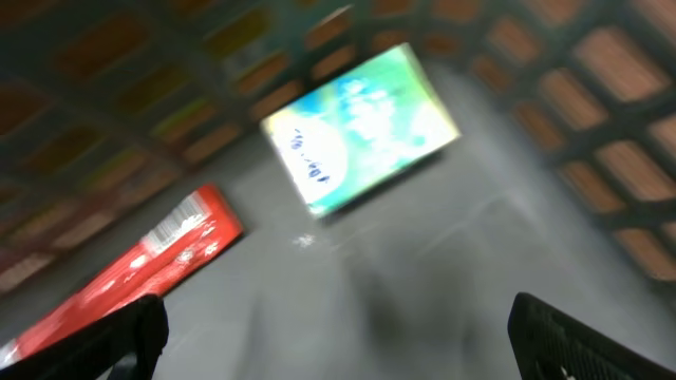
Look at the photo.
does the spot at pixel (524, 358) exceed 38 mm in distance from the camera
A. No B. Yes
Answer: B
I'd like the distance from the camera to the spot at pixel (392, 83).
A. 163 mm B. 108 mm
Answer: A
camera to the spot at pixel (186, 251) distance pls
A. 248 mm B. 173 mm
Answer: B
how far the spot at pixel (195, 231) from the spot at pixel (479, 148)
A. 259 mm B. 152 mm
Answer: B
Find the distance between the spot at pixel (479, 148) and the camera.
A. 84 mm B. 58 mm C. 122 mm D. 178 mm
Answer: D
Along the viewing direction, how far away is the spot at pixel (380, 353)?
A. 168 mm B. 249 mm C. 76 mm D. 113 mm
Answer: A
